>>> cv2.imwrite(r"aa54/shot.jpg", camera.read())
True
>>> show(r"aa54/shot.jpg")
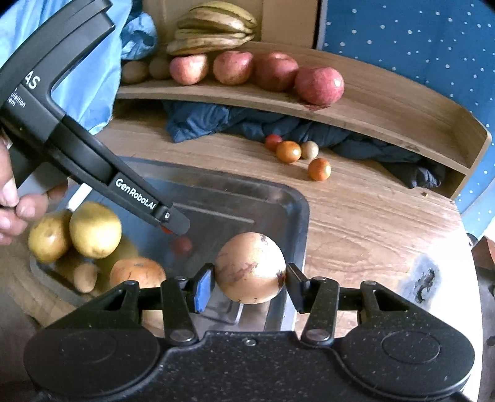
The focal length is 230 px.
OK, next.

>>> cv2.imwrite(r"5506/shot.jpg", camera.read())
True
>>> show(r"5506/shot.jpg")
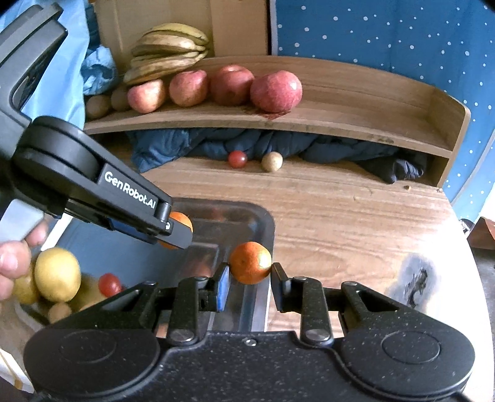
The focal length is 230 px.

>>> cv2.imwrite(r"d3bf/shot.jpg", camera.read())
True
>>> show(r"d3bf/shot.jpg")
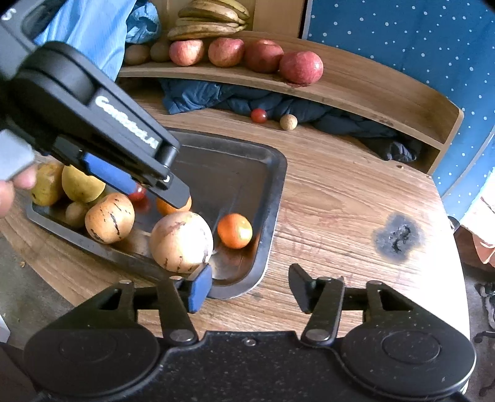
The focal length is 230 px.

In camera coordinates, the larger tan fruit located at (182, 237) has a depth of 152 millimetres.
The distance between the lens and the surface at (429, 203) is 269 millimetres.
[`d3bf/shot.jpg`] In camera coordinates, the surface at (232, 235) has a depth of 186 millimetres.
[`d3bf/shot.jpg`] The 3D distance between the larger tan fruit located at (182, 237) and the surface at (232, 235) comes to 46 millimetres.
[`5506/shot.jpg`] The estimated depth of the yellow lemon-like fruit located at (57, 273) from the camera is 154 millimetres.
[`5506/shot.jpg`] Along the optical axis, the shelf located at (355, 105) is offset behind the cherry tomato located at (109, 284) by 132 millimetres.
